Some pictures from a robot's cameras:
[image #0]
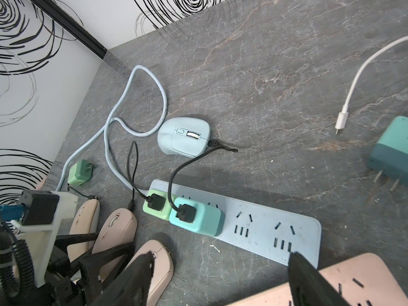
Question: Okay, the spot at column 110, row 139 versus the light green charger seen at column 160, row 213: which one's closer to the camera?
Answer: the light green charger seen at column 160, row 213

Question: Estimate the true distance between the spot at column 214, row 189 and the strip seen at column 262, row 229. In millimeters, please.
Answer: approx. 94 mm

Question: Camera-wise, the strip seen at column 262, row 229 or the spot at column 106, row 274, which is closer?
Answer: the strip seen at column 262, row 229

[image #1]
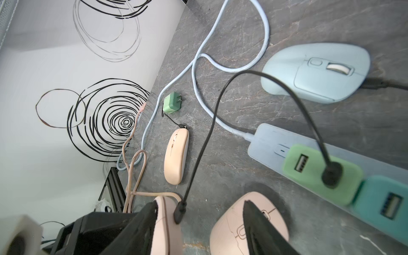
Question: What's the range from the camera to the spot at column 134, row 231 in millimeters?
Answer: approx. 68 mm

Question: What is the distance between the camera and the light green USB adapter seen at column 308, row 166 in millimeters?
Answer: approx. 100 mm

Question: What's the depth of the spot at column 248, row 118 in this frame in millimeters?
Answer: approx. 226 mm

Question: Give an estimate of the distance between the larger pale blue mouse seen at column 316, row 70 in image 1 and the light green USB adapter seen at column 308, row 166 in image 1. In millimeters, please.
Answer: approx. 106 mm

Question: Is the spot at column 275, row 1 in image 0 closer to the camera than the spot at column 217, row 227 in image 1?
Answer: no

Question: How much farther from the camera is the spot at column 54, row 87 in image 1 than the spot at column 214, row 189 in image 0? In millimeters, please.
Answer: 167 mm

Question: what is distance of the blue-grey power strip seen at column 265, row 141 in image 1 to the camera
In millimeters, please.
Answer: approx. 171 mm

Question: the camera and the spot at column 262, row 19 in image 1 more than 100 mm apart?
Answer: yes

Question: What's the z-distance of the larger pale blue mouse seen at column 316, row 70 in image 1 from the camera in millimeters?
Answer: approx. 151 mm

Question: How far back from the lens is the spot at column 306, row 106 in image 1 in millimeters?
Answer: approx. 177 mm

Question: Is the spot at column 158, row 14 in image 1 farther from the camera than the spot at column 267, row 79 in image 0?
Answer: yes

